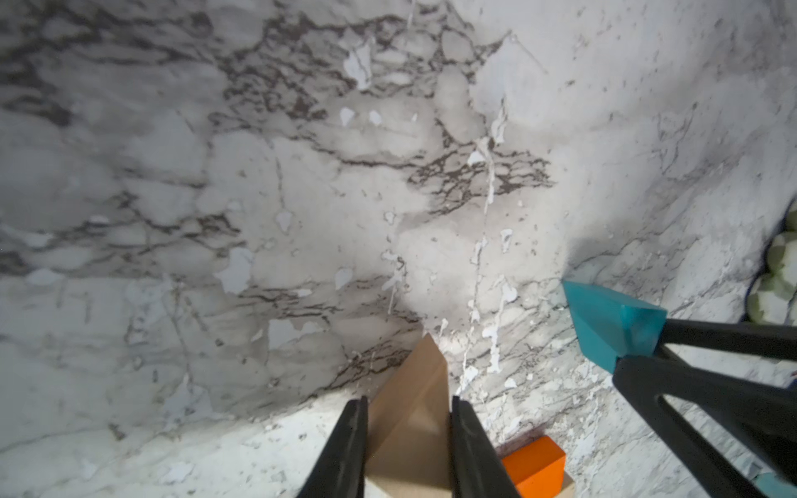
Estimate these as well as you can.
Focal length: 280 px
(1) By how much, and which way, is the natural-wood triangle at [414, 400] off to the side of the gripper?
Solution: Right: 0.004 meters.
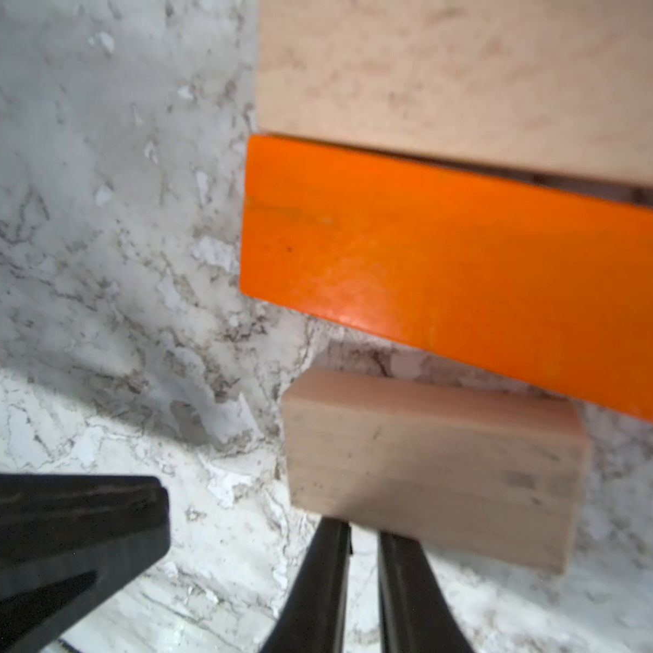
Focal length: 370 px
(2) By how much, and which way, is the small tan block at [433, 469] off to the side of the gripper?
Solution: Right: 0.015 meters.
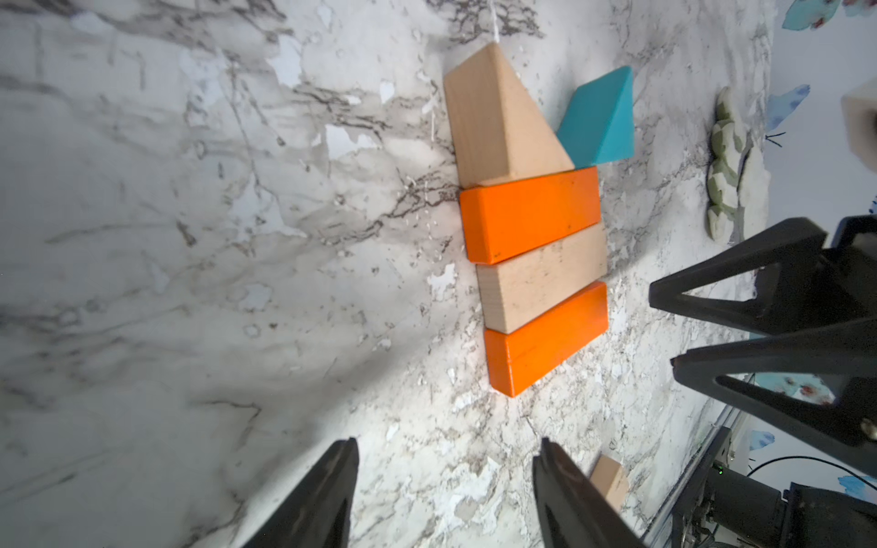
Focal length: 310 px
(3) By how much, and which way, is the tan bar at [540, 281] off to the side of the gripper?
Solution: Right: 0.046 meters.
